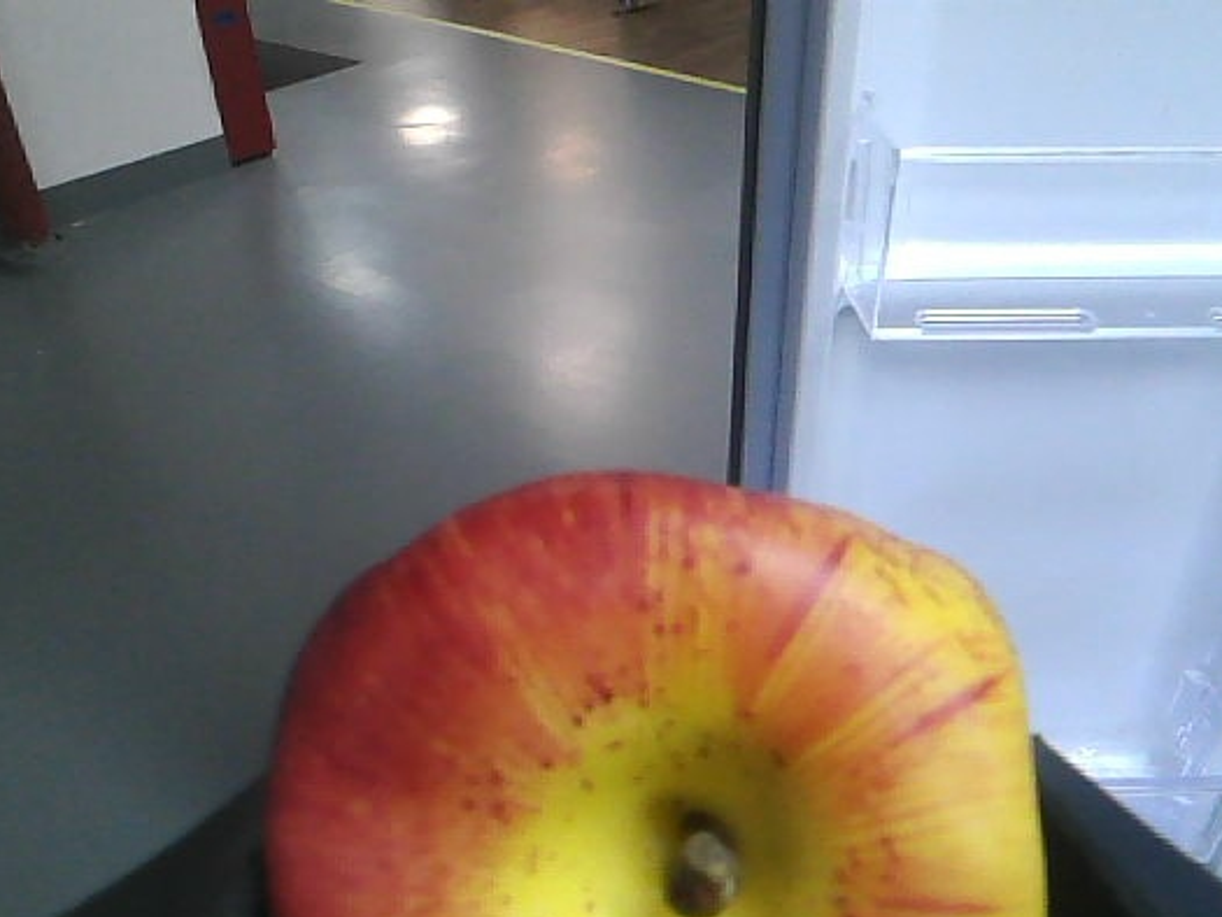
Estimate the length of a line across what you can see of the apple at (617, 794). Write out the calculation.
Actual span ≈ 6.0 cm
Edge pixels: (271, 794), (1034, 794)
Apparent span = 1034 − 271 = 763 px
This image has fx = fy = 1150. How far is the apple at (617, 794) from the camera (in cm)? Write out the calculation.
Distance from the camera = focal length × actual span / apparent span = 1150 × 6.0 / 763 = 9.0 cm
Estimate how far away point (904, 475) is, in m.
0.664
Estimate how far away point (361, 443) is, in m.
2.419
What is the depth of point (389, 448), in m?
2.404
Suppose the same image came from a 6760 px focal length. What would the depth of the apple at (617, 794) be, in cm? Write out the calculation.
Distance from the camera = focal length × actual span / apparent span = 6760 × 6.0 / 763 = 53.2 cm
